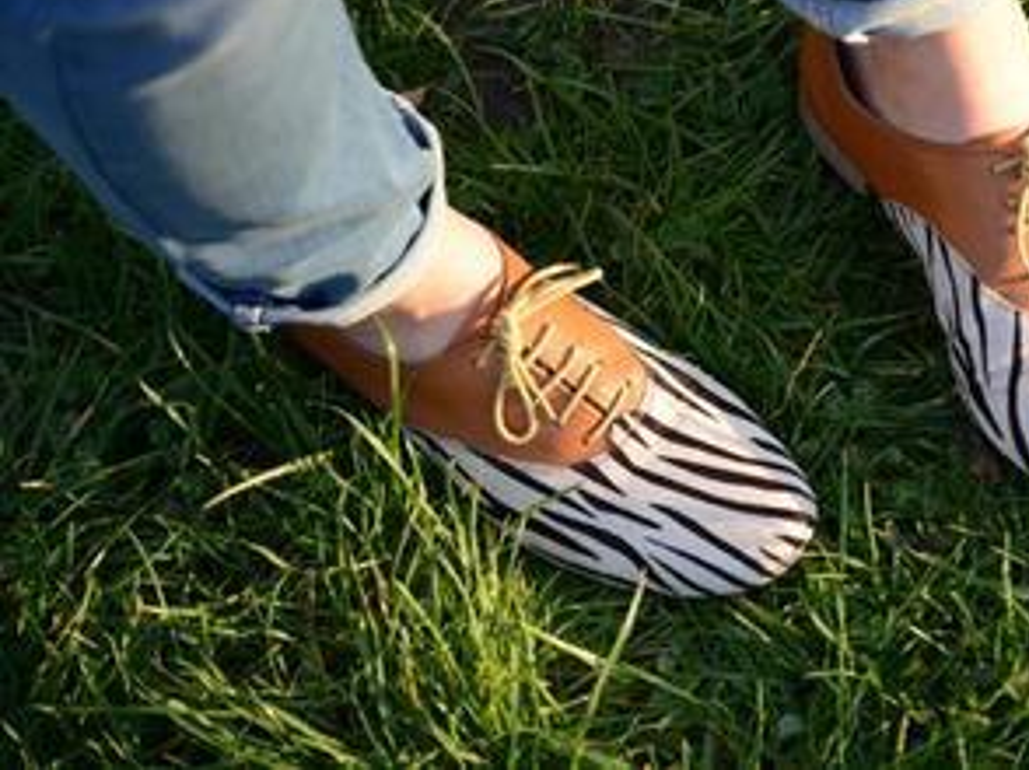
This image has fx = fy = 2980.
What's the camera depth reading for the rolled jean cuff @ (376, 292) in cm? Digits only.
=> 132
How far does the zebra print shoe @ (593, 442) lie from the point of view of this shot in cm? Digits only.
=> 144
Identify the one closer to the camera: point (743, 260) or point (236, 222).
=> point (236, 222)
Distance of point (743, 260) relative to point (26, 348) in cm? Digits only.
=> 37
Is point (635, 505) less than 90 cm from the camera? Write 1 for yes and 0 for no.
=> 0
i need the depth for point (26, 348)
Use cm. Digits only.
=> 153
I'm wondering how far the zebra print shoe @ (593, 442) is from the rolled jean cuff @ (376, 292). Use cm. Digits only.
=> 17
